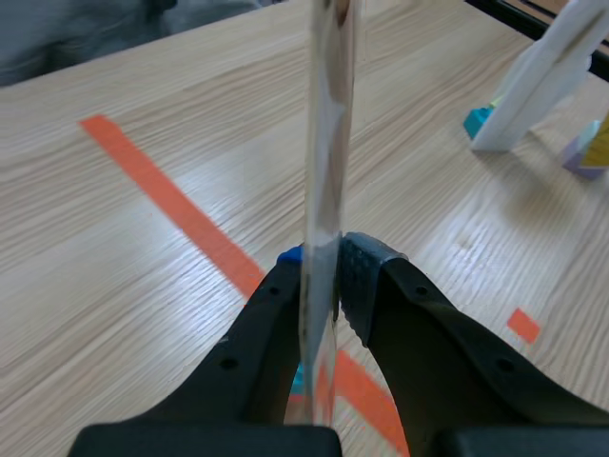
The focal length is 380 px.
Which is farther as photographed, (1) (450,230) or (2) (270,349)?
(1) (450,230)

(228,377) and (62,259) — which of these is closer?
(228,377)

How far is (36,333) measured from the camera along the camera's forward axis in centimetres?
19.4

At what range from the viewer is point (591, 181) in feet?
1.168

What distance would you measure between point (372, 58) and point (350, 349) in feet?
1.040

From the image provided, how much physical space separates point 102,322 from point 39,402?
0.146ft

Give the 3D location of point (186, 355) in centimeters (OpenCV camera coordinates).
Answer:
(-6.6, 6.5, 20.2)

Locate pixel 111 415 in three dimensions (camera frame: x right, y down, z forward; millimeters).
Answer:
(-96, 88, 181)

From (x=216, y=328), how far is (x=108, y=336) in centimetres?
5.7

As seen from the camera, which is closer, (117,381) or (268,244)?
(117,381)

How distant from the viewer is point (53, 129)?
26.9cm

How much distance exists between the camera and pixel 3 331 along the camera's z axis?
192 millimetres

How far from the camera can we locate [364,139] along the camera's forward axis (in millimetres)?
326

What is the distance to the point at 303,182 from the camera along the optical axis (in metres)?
0.286

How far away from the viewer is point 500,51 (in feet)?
1.530

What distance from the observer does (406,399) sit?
9.4cm

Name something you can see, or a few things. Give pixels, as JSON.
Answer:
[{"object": "card", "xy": [325, 144]}]

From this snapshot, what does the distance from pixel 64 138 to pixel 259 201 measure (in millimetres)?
148
